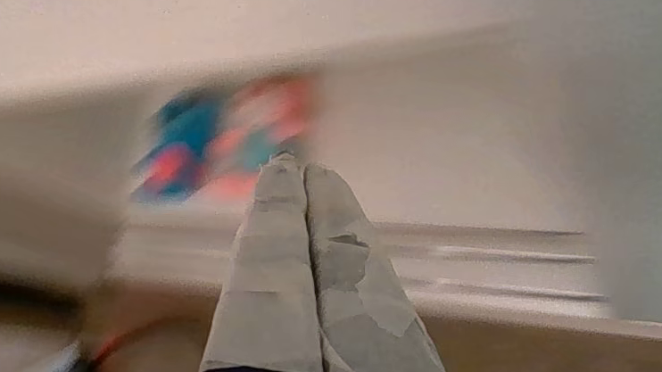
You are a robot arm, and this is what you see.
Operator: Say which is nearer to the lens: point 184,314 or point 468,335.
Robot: point 468,335
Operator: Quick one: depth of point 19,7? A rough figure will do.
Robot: approx. 49 centimetres
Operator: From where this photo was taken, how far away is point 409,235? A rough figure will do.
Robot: approx. 79 centimetres
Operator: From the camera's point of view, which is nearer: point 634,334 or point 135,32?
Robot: point 135,32
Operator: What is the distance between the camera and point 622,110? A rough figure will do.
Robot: approx. 67 centimetres
